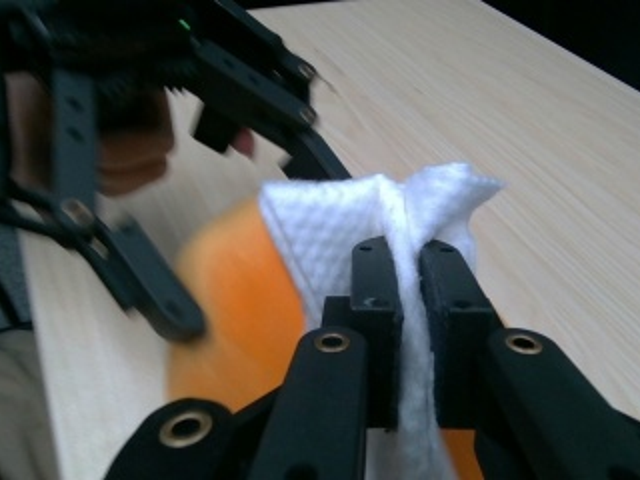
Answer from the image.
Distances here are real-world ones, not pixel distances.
### Determine the distance from the point at <425, 253> to the point at <453, 409>.
3.5 cm.

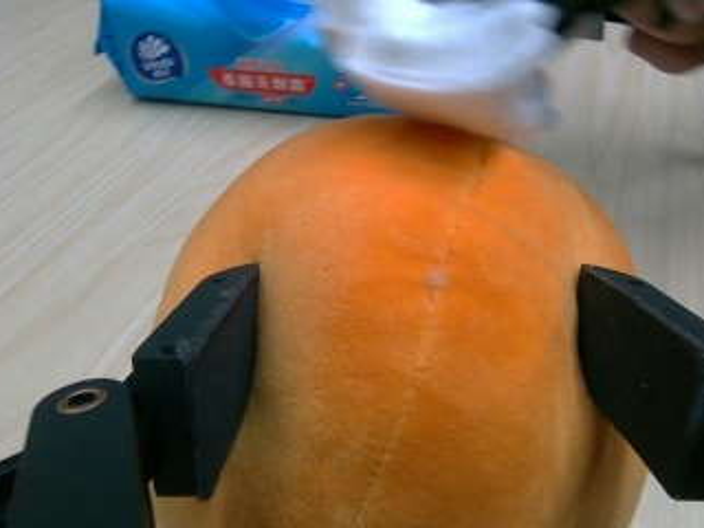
### Determine the distance from the point at <31, 247> to the point at <58, 80>.
16.0 cm.

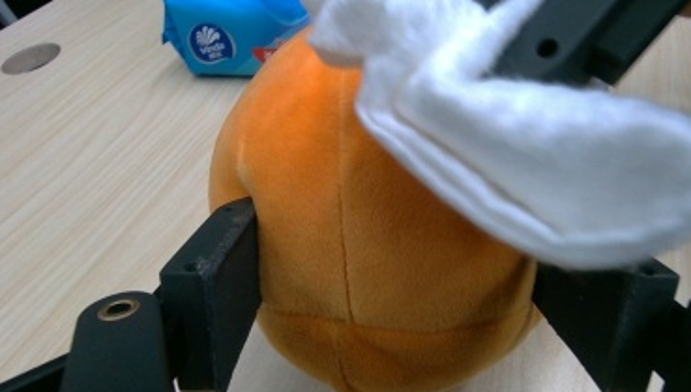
### Determine the distance from the point at <133, 100> to the point at <68, 156>.
6.1 cm.

